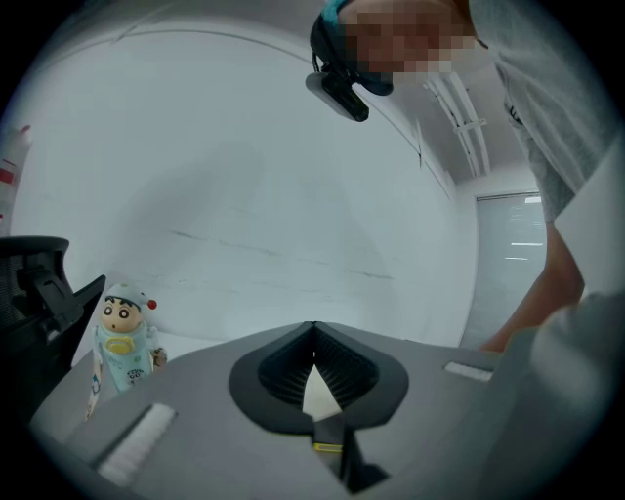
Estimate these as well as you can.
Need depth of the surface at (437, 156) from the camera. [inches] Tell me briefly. The camera is 47.6 inches from the surface at (437, 156).
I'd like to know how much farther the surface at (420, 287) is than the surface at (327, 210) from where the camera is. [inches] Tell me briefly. 18.0 inches, approximately.
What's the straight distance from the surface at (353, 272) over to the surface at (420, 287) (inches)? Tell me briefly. About 32.0 inches, straight-line.
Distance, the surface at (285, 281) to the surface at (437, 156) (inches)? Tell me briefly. It's about 80.1 inches.
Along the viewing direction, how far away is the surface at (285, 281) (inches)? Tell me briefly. 19.3 inches from the camera.
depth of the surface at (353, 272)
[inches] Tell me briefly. Maybe 25.0 inches.
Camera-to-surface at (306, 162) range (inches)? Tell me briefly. 19.5 inches from the camera.
